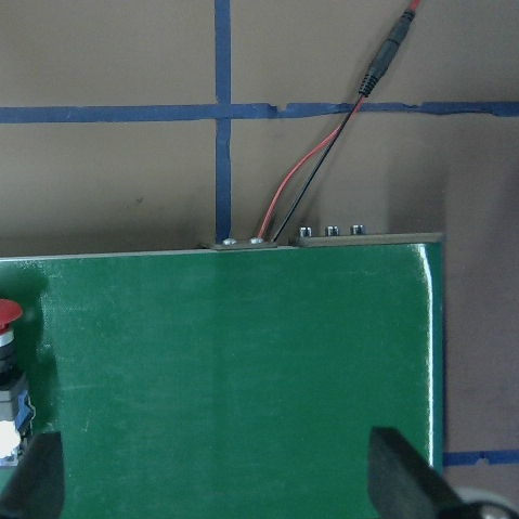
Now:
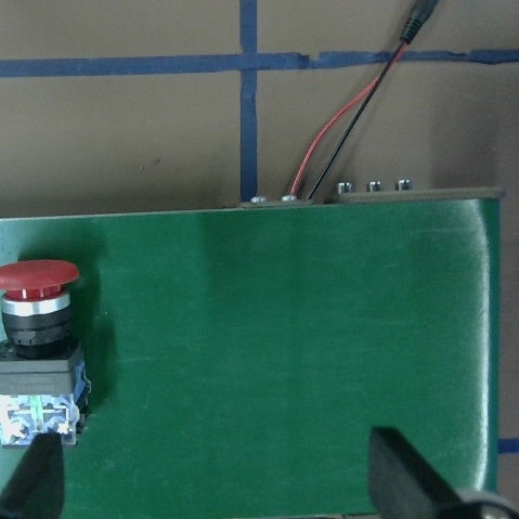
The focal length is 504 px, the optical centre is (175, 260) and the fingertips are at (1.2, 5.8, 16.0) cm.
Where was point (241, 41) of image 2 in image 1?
[216, 92]
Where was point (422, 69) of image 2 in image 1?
[378, 119]
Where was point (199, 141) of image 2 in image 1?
[178, 183]
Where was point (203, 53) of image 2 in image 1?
[182, 103]
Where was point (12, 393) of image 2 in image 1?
out of view
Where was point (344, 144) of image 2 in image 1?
[308, 187]
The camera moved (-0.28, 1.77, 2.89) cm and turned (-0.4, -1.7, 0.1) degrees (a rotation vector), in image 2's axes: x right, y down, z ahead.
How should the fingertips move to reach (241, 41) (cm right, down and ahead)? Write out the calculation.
In image 1: (216, 92)
Lens distortion: small
With the camera's turn undone = (216, 92) rotated by (0.4, 1.7, -0.1) degrees = (231, 88)
Disparity in y = 88 - 41 = 47 px
Pixels from centre = 88 - 260 = -172 px
Depth = (focal length * move down - pixels from centre * move ahead) / disparity = (504 * 1.77 - (-172) * 2.89) / 47 = (892.08 - (-497.08)) / 47 = 1389.16 / 47 = 29.6 cm
Right of the camera = (x - centre x) * depth / focal length = (241 - 175) * 29.6 / 504 = 3.9 cm
Down from the camera = (y - centre y) * depth / focal length = (41 - 260) * 29.6 / 504 = -12.9 cm
From the fingertips = (right, down, depth) - fingertips = (3.9, -12.9, 29.6) - (1.2, 5.8, 16.0) = (2.7, -18.7, 13.6) cm
Would closing now pinch that exact spot? no
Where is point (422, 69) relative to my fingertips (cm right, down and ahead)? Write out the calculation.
In image 1: (378, 119)
Lens distortion: small
With the camera's turn undone = (378, 119) rotated by (0.4, 1.7, -0.1) degrees = (396, 113)
Disparity in y = 113 - 69 = 44 px
Pixels from centre = 113 - 260 = -147 px
Depth = (focal length * move down - pixels from centre * move ahead) / disparity = (504 * 1.77 - (-147) * 2.89) / 44 = (892.08 - (-424.83)) / 44 = 1316.91 / 44 = 29.9 cm
Right of the camera = (x - centre x) * depth / focal length = (422 - 175) * 29.9 / 504 = 14.7 cm
Down from the camera = (y - centre y) * depth / focal length = (69 - 260) * 29.9 / 504 = -11.3 cm
From the fingertips = (right, down, depth) - fingertips = (14.7, -11.3, 29.9) - (1.2, 5.8, 16.0) = (13.5, -17.1, 13.9) cm
Would closing now pinch that exact spot? no
